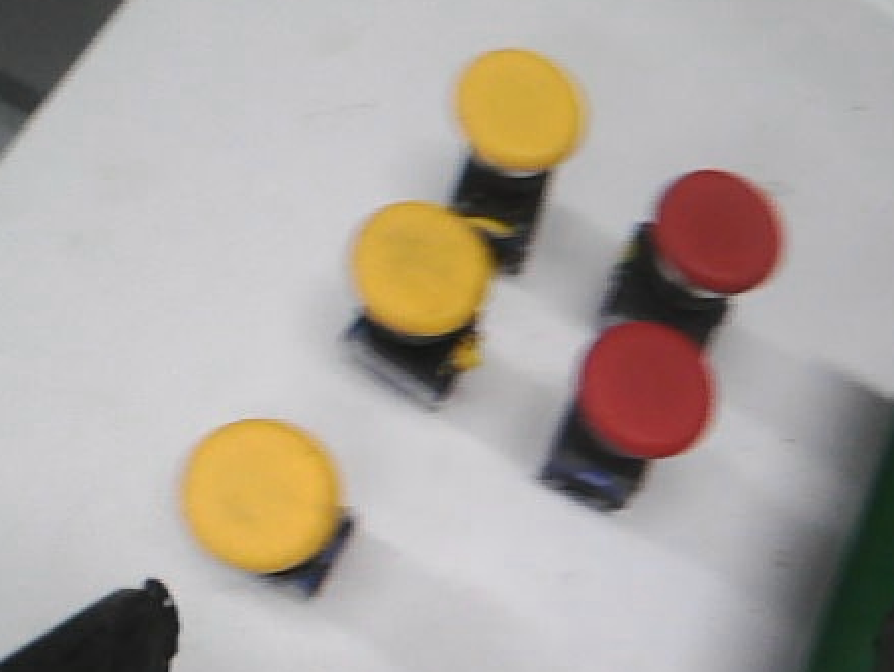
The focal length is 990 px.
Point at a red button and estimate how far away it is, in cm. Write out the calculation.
Position in the image: (646, 391)
Opposite edges: (646, 322), (646, 458)
Apparent size = 458 - 322 = 136 px
Real size: about 3.7 cm
Depth = focal length * real size / apparent size = 990 * 3.7 / 136 = 26.9 cm
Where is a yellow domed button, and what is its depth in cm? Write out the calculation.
Position in the image: (259, 490)
Opposite edges: (183, 495), (340, 495)
Apparent size = 340 - 183 = 157 px
Real size: about 3.6 cm
Depth = focal length * real size / apparent size = 990 * 3.6 / 157 = 22.7 cm
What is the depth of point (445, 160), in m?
0.351
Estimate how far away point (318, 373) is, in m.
0.323
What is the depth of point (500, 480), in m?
0.324
